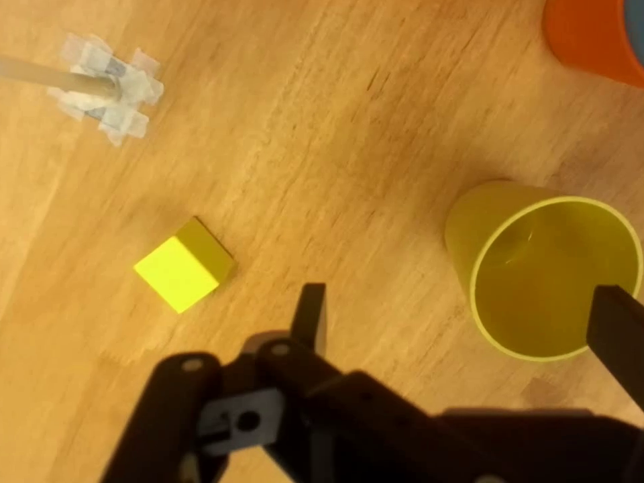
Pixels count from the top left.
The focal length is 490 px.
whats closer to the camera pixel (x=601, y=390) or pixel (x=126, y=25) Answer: pixel (x=126, y=25)
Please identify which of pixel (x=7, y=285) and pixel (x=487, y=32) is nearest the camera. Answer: pixel (x=487, y=32)
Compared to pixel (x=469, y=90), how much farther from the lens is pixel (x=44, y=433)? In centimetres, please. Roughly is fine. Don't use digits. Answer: six centimetres
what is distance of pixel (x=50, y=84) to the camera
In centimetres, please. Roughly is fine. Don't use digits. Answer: twenty centimetres
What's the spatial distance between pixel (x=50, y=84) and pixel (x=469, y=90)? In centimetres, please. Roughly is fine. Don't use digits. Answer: nineteen centimetres
